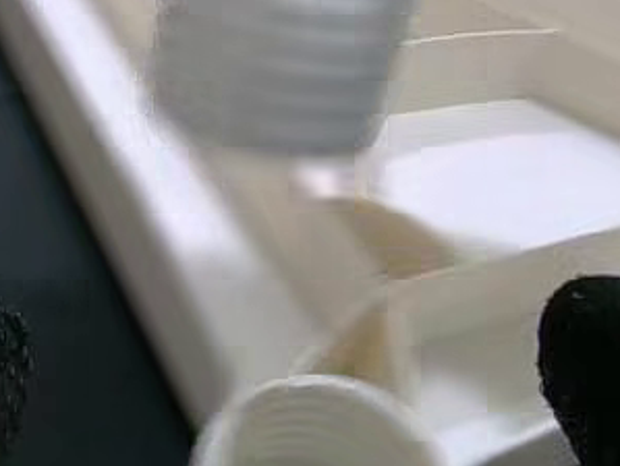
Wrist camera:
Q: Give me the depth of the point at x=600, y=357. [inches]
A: About 3.7 in
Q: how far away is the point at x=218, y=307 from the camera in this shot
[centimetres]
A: About 22.1 cm
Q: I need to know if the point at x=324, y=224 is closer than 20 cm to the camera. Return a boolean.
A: False
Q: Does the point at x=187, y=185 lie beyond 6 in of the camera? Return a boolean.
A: True
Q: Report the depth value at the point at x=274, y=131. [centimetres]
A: About 16.8 cm
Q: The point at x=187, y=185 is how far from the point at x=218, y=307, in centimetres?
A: About 6.0 cm
